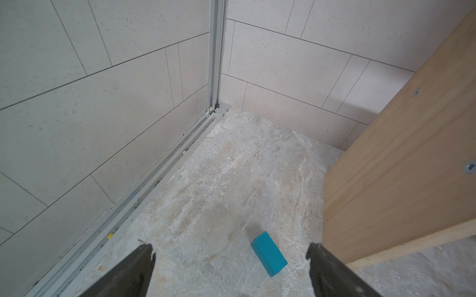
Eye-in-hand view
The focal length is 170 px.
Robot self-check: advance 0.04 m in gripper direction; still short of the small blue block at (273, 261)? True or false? true
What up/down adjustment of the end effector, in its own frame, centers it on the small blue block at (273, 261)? down by 0.139 m
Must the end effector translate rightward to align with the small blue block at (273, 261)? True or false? true
